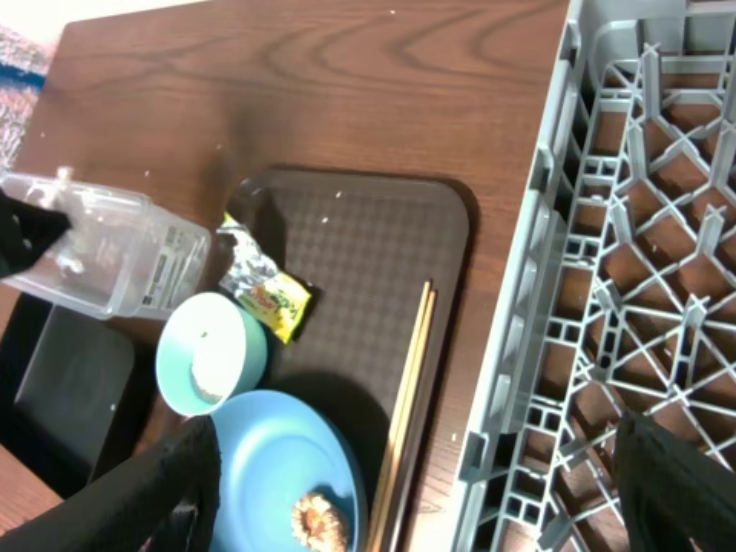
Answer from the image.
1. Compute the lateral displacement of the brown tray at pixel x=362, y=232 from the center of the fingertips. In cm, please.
6.1cm to the left
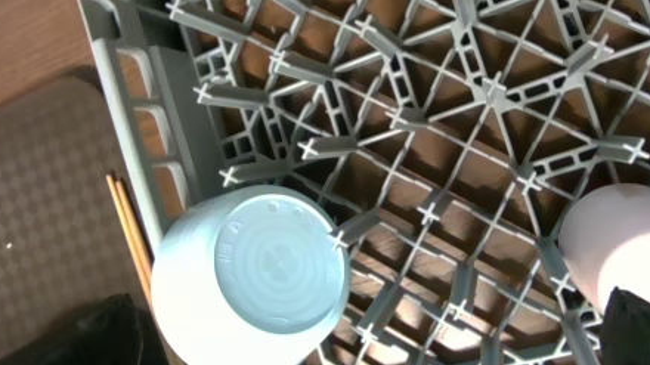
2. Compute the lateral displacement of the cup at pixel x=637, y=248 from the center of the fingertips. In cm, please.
11.7cm to the right
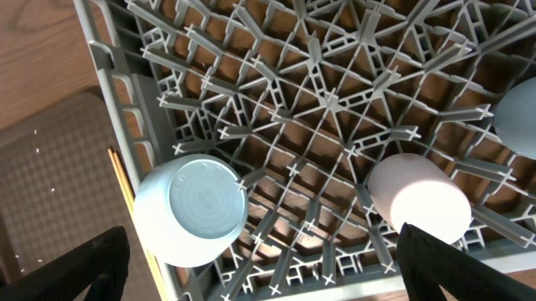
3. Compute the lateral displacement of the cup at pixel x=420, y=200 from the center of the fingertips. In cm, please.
11.9cm to the right
